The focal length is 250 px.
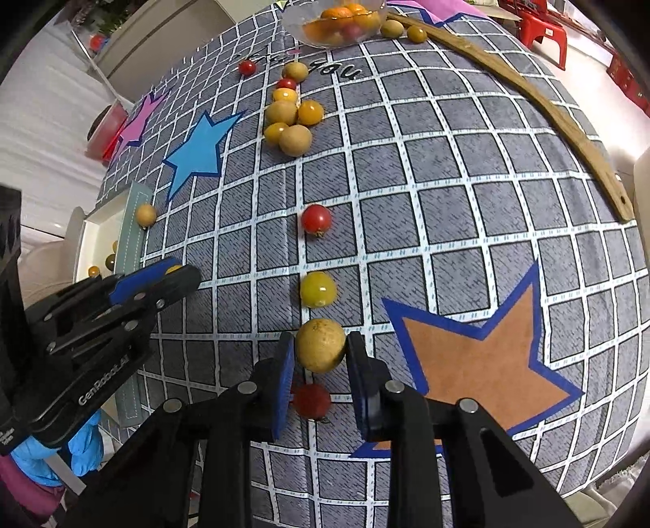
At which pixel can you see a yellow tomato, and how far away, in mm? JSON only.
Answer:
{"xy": [318, 288], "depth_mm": 142}

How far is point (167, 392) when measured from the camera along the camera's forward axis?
193mm

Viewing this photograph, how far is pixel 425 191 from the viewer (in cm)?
14.5

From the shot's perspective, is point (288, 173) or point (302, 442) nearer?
point (302, 442)

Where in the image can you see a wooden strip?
[561,120]

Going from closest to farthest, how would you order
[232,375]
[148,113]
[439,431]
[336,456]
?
1. [439,431]
2. [336,456]
3. [232,375]
4. [148,113]

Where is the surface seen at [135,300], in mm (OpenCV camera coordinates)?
(-97, 12, 106)

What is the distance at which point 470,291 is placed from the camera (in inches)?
5.01

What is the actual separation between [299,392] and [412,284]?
0.093 meters

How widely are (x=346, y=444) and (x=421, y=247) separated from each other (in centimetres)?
13.3

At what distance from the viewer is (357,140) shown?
0.166 metres

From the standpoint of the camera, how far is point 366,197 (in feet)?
0.516

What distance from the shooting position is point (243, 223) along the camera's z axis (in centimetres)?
18.8

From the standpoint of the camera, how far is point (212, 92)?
254mm

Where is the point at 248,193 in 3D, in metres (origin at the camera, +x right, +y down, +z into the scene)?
(-0.058, -0.068, 0.192)

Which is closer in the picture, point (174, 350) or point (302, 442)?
point (302, 442)

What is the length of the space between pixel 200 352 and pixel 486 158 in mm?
266

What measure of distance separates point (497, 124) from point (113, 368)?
27.9 cm

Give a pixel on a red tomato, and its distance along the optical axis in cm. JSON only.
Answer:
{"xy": [316, 218], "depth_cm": 15.1}

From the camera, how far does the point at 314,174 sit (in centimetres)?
17.3

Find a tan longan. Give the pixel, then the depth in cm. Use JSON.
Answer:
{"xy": [320, 345], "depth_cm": 11.0}
